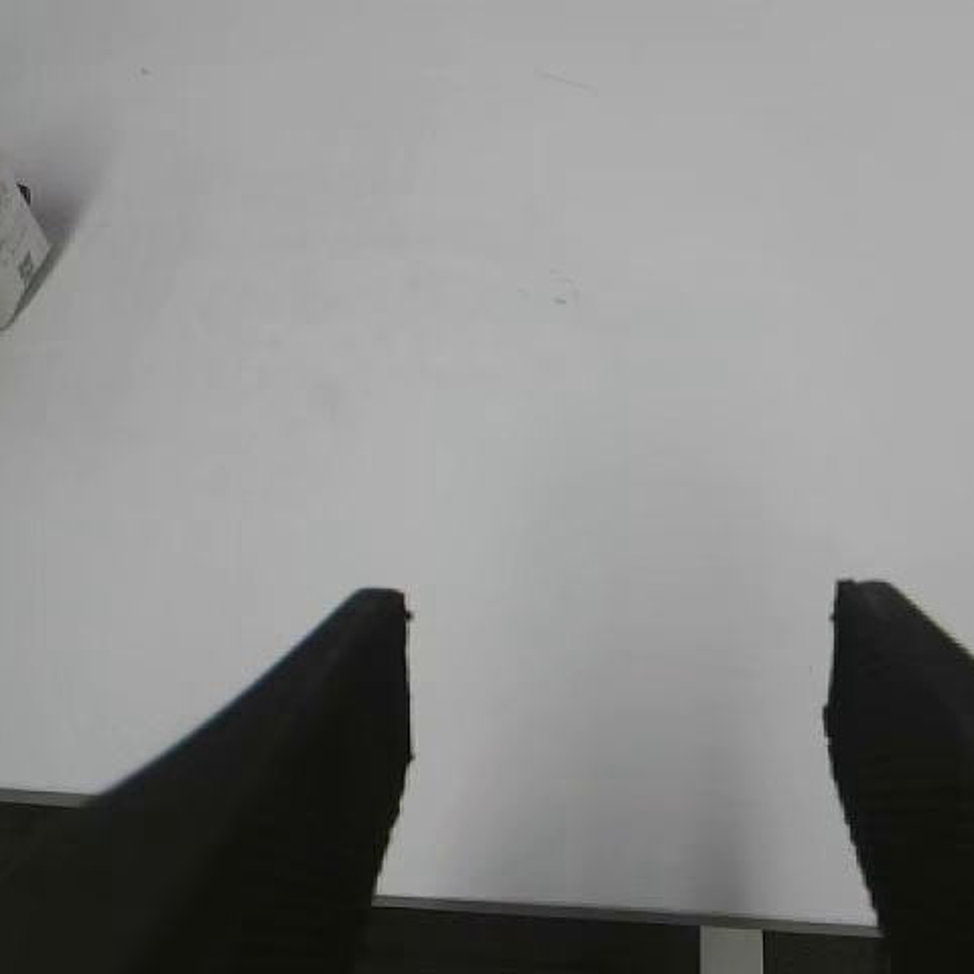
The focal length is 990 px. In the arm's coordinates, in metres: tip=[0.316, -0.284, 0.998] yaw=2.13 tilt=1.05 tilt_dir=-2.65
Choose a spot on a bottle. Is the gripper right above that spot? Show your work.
Bottle: pixel (9, 242)
Going straight down, the gripper lands at: (531, 968)
Gap right in the picture ~ -0.228 m
Gap up in the picture ~ 0.268 m
Picture right, in the arm's axes = (cos(yaw), sin(yaw)) = (cos(2.13), sin(2.13)) = (-0.531, 0.848)
Picture up, in the arm's axes = (-sin(yaw), cos(yaw)) = (-0.848, -0.531)
Move = gap right * picture right + gap up * picture up = -0.228 * (-0.531, 0.848) + 0.268 * (-0.848, -0.531) = (-0.106, -0.336) m
New position = tip + move = (0.316, -0.284) + (-0.106, -0.336) = (0.210, -0.620) m
Distance to move = sqrt((-0.106)**2 + (-0.336)**2) = 0.352 m
Lined up (within 0.02 m)? 0.352 >= 0.02, so no
